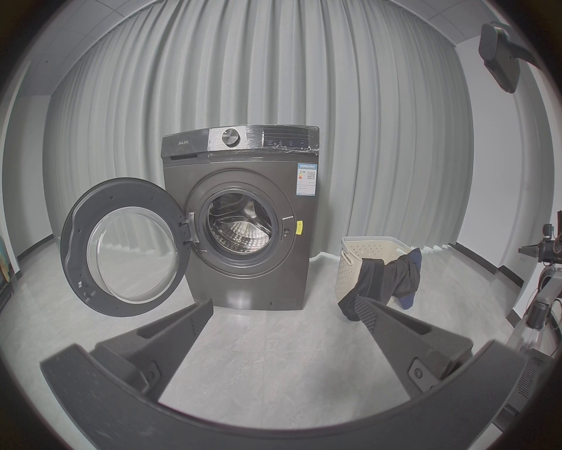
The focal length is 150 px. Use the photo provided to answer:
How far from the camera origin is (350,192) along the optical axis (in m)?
1.041

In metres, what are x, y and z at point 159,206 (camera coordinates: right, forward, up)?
(-0.396, 0.417, 0.058)

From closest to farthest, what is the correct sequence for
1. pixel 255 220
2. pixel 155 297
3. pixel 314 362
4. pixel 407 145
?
pixel 155 297
pixel 314 362
pixel 255 220
pixel 407 145

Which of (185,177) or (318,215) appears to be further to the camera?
(318,215)

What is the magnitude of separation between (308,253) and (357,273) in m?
0.241

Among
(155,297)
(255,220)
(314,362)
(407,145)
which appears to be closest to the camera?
(155,297)

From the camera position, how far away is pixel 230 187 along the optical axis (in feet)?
1.694

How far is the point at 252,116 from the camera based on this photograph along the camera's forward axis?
0.884m

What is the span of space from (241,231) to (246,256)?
0.227m

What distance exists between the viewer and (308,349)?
53.1 cm

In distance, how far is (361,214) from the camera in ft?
3.688

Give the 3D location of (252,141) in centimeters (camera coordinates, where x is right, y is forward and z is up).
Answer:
(-9.2, 45.4, 27.1)

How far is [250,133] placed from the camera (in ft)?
1.477

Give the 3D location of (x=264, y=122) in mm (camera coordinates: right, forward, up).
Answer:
(-105, 859, 652)

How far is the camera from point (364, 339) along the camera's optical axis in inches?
21.53

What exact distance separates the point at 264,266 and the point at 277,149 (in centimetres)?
45.3

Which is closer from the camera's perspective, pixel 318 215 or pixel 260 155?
pixel 260 155

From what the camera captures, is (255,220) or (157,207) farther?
(255,220)

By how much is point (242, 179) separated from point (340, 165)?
0.818 meters

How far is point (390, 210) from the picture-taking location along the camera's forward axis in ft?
3.799

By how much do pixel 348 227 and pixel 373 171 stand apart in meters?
0.468

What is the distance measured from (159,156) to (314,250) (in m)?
1.426

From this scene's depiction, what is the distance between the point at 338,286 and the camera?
0.800m
